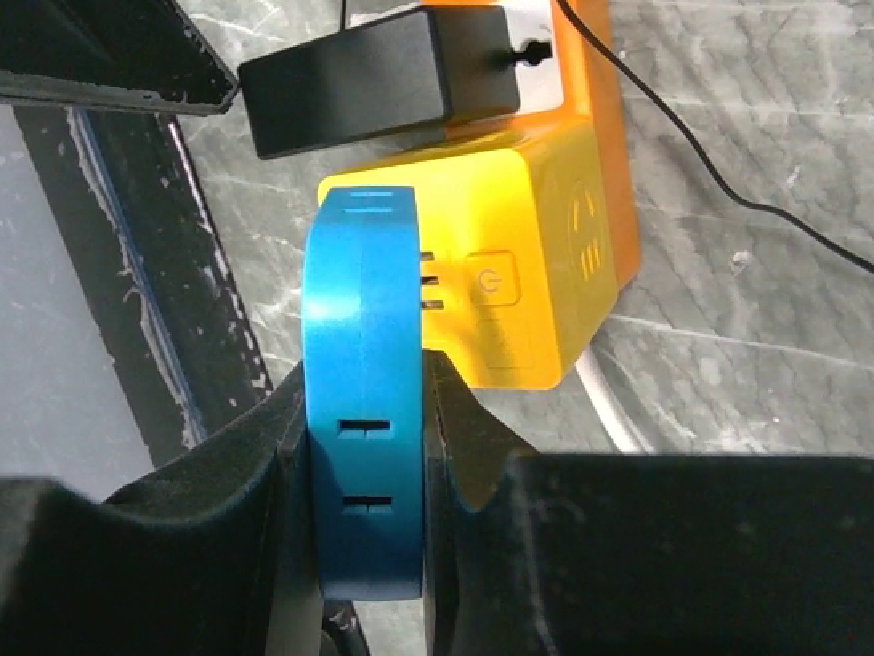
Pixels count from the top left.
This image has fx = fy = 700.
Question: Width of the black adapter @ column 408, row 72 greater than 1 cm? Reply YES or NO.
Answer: YES

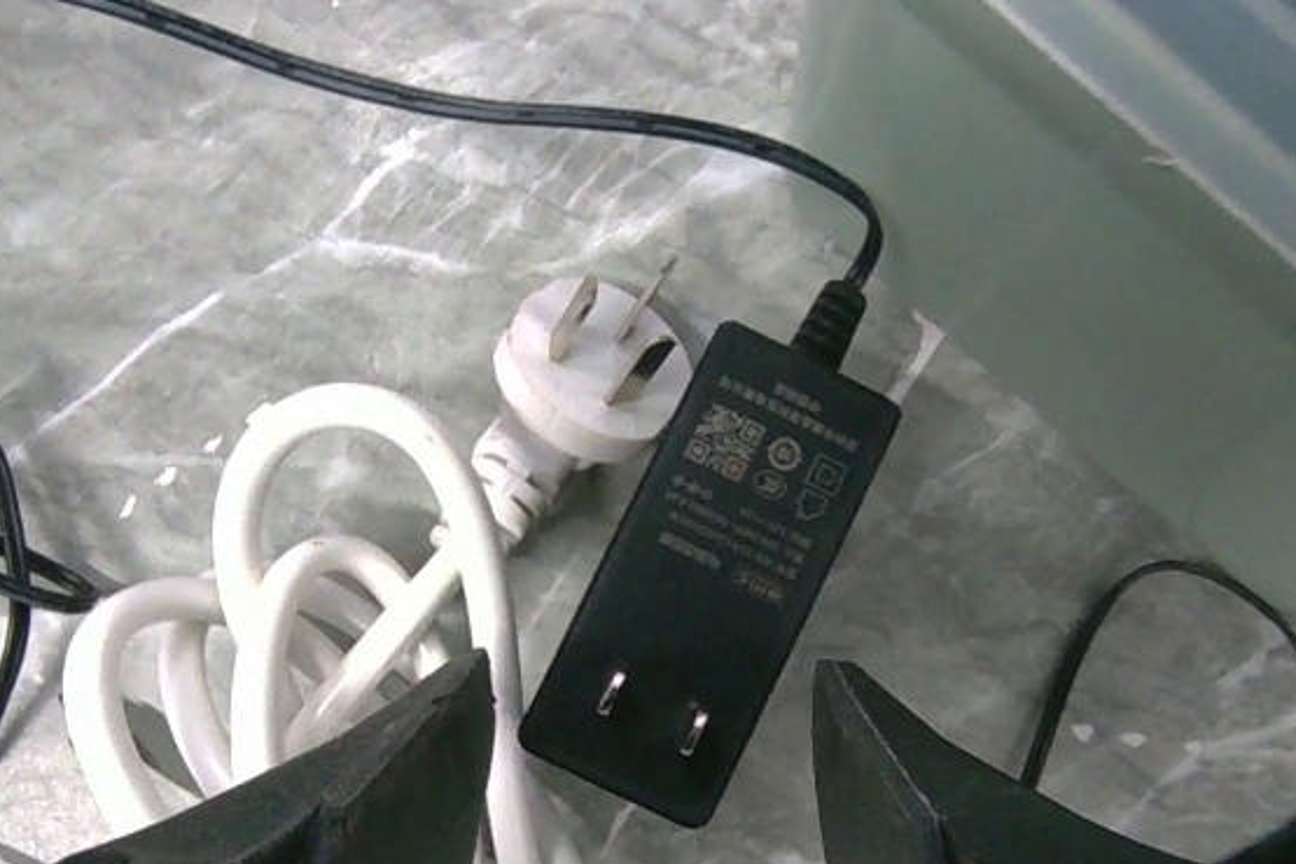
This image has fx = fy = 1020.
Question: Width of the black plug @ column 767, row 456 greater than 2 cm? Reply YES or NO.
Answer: YES

